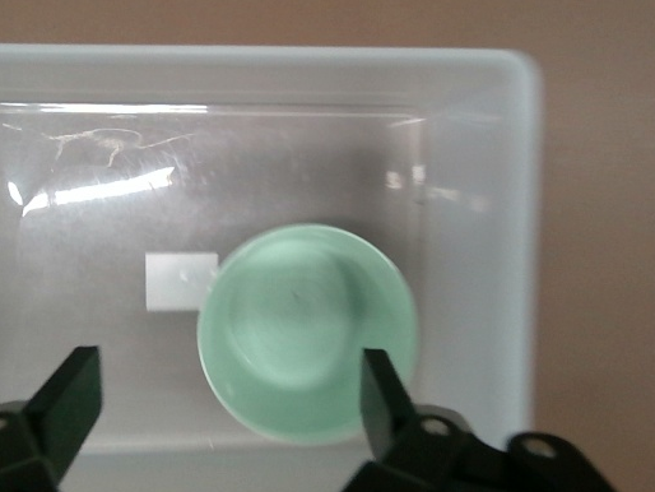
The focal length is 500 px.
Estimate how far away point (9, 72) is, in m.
0.229
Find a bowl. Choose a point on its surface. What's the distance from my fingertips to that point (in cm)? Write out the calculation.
Where the fingertips would meet: at (230, 383), depth ≈ 16.4 cm
Bowl: at (306, 325), depth ≈ 31.6 cm
Ahead = object depth − fingertip depth = 31.6 − 16.4 = 15.2 cm
Right of the fingertips ≈ 3.9 cm
Down from the fingertips ≈ 2.0 cm
Total distance = √(ahead² + right² + down²) = √(15.2² + 3.9² + 2.0²) = 15.8 cm
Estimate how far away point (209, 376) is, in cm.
26.6
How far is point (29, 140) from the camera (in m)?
0.300
